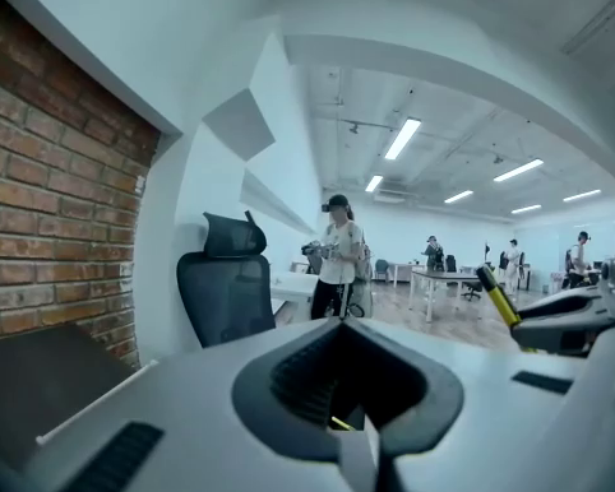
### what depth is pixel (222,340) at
Roughly 64 cm.

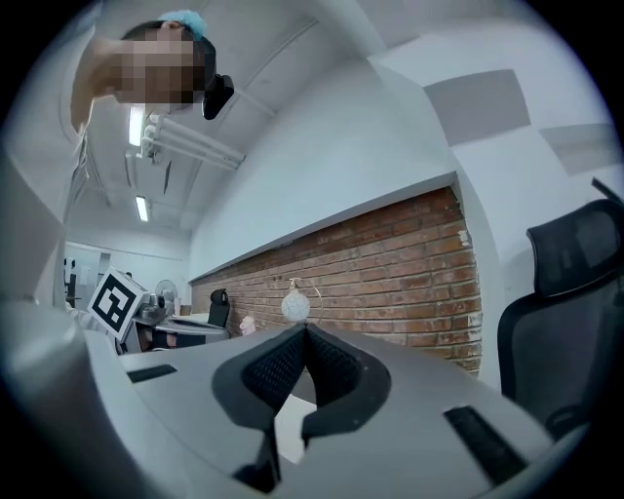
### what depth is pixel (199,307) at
Roughly 273 cm.

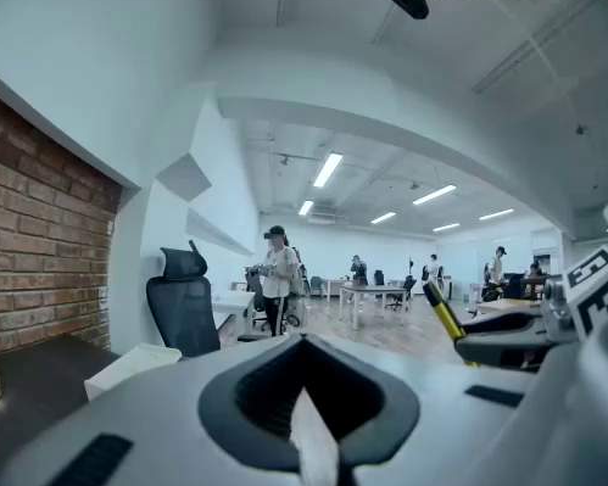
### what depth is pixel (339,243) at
Roughly 509 cm.

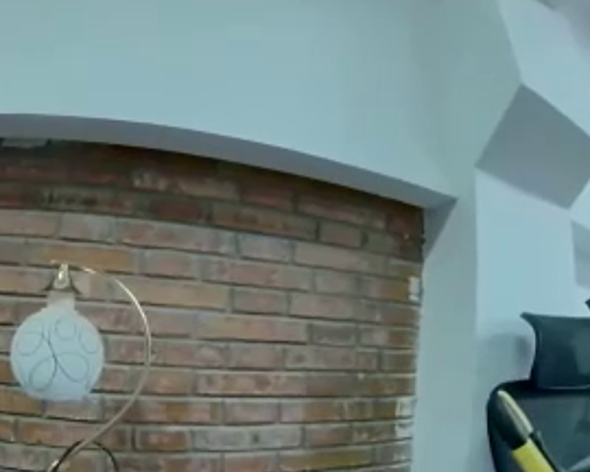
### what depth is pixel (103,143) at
Roughly 68 cm.

